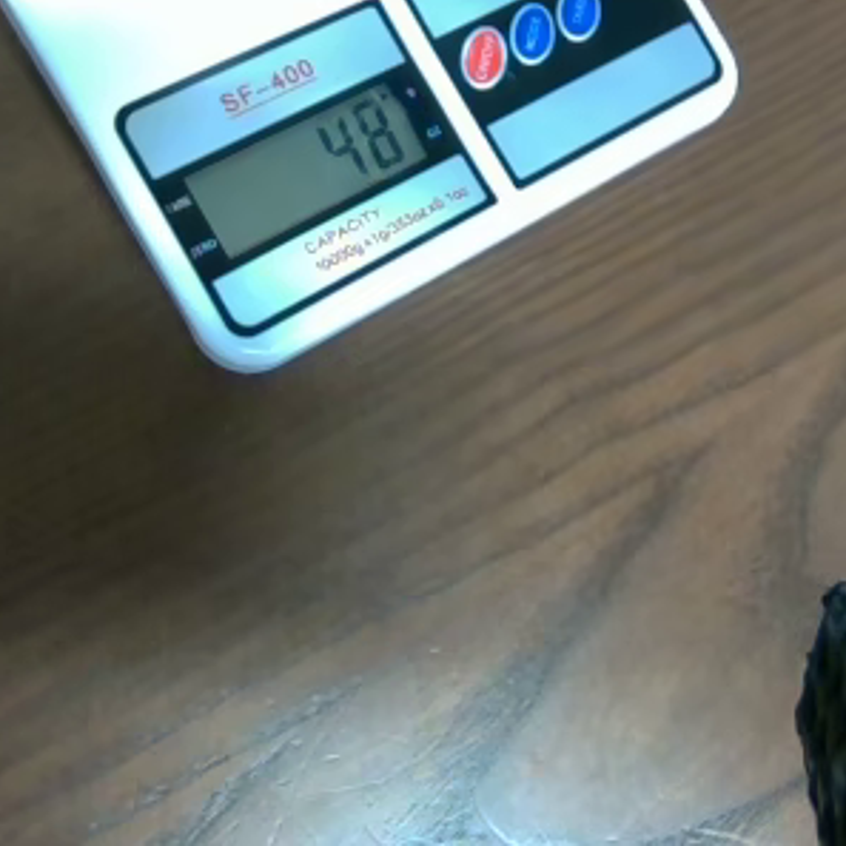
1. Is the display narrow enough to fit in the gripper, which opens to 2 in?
Yes.
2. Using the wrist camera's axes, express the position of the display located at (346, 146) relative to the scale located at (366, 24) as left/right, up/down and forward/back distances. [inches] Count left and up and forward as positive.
(0, -1, 0)
